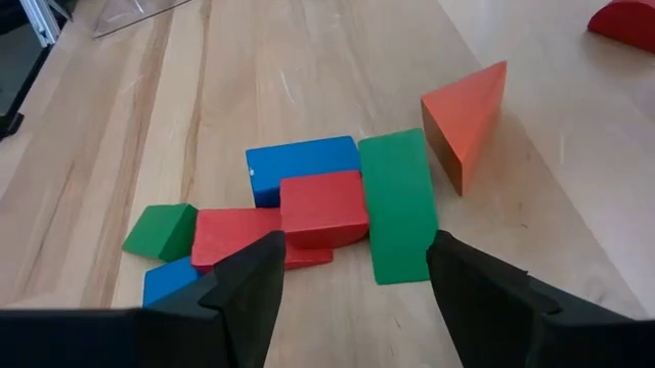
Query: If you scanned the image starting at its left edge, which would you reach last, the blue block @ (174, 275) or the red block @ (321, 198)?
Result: the red block
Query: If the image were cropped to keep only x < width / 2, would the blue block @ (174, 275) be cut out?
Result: no
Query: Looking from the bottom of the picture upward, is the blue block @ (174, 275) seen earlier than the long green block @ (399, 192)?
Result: yes
